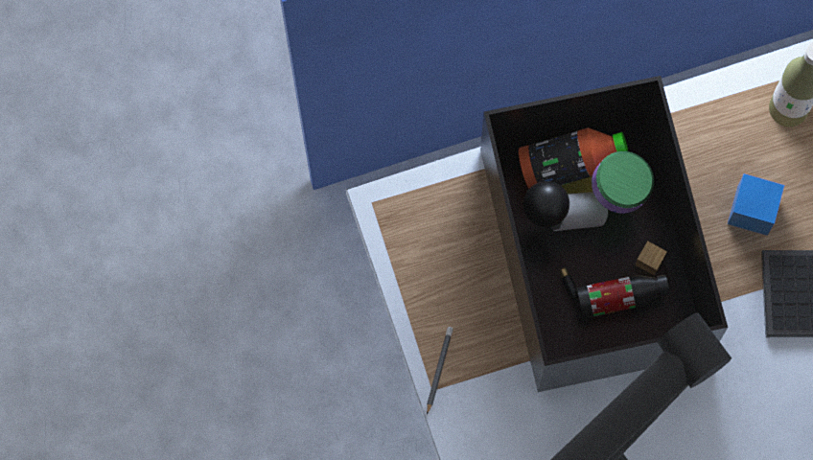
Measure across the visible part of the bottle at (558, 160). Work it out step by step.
Physical size ≈ 15.4 cm
Edges: (523, 171), (625, 142)
Size in the image = √((625 − 523)² + (171 − 142)²) = 106 px
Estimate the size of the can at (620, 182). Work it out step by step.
Physical size ≈ 9.0 cm
Edges: (600, 203), (644, 160)
Size in the image = √((644 − 600)² + (203 − 160)²) = 62 px
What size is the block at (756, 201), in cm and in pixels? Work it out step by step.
Physical size ≈ 8.0 cm
Edges: (748, 230), (763, 179)
Size in the image = √((763 − 748)² + (230 − 179)²) = 53 px
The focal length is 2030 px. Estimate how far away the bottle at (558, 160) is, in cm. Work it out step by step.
Distance from the camera = focal length × physical size / size in the image = 2030 × 15.4 / 106 = 294.9 cm
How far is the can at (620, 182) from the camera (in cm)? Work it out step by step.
Distance from the camera = focal length × physical size / size in the image = 2030 × 9.0 / 62 = 294.7 cm
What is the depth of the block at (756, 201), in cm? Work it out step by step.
Distance from the camera = focal length × physical size / size in the image = 2030 × 8.0 / 53 = 306.4 cm
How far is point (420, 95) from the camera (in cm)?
349.6
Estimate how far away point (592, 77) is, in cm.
370.8
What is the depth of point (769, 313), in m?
2.968
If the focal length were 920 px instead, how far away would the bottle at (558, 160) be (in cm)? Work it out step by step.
Distance from the camera = focal length × physical size / size in the image = 920 × 15.4 / 106 = 133.7 cm
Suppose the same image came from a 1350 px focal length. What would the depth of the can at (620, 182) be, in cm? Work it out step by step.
Distance from the camera = focal length × physical size / size in the image = 1350 × 9.0 / 62 = 196.0 cm
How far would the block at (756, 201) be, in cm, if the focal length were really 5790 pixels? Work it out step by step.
Distance from the camera = focal length × physical size / size in the image = 5790 × 8.0 / 53 = 874.0 cm
